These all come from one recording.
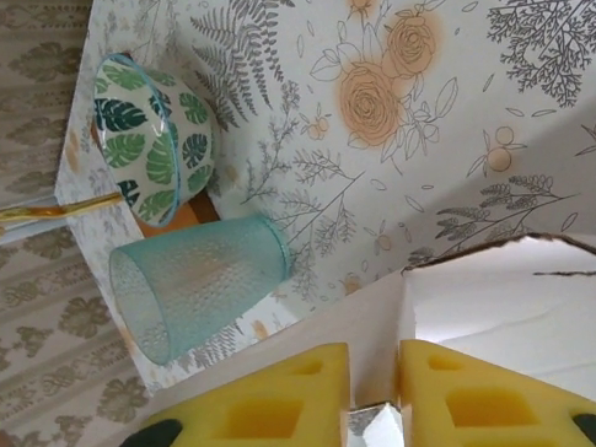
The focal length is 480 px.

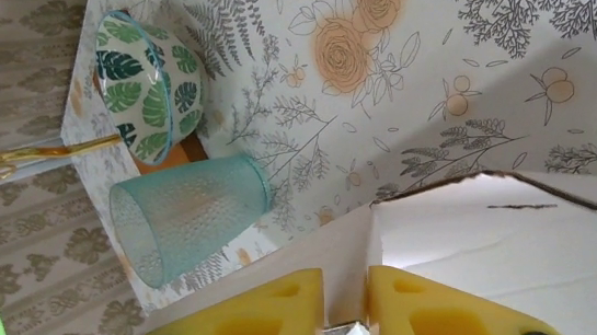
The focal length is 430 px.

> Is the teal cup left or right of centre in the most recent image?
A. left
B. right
A
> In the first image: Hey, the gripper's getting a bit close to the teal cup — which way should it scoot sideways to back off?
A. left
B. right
B
